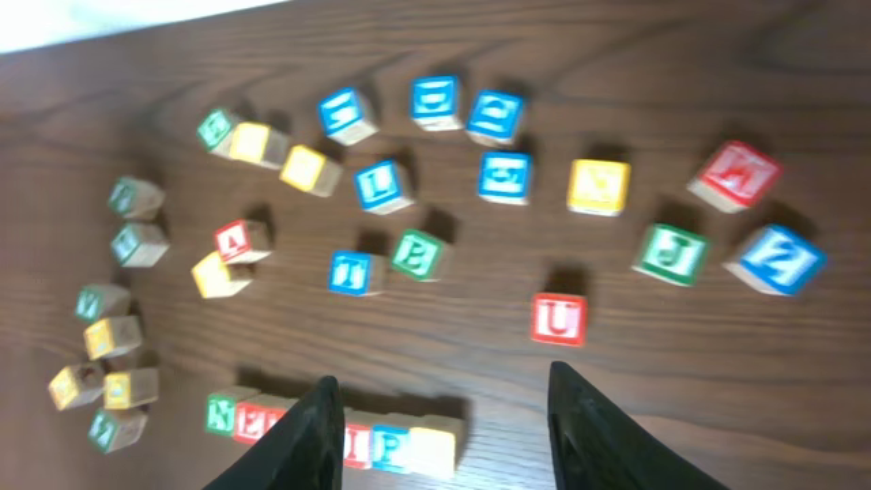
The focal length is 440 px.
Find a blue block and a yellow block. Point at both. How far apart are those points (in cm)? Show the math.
Blue block: pixel (781, 259), depth ≈ 24.3 cm
Yellow block: pixel (600, 177), depth ≈ 27.7 cm
Gap across the image ≈ 10.2 cm
Depth gap = 27.7 - 24.3 = 3.4 cm
Straight-line distance = √(gap across the image² + depth gap²) = √(10.2² + 3.4²) = 10.8 cm
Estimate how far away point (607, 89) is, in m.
0.309
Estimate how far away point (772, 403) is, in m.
0.265
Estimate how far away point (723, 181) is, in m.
0.255
